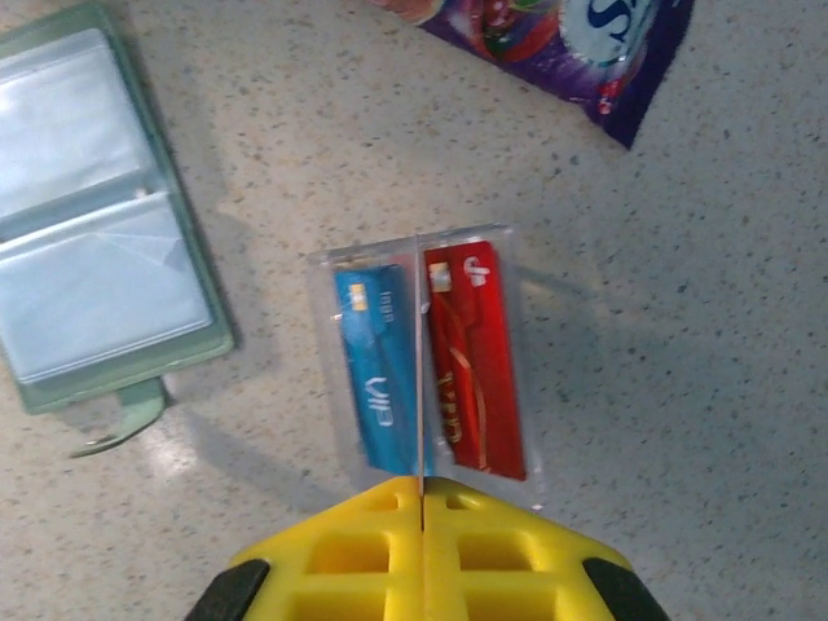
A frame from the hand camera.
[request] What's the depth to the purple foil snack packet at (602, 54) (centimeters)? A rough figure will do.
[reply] Maybe 20 centimeters.
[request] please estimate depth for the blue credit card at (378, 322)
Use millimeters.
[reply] Roughly 200 millimeters from the viewpoint.
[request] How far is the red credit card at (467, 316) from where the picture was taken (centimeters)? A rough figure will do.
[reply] Estimated at 19 centimeters.
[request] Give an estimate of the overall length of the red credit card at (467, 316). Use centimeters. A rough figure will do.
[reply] About 9 centimeters.
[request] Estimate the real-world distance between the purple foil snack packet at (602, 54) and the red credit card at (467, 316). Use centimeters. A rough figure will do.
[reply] It's about 12 centimeters.
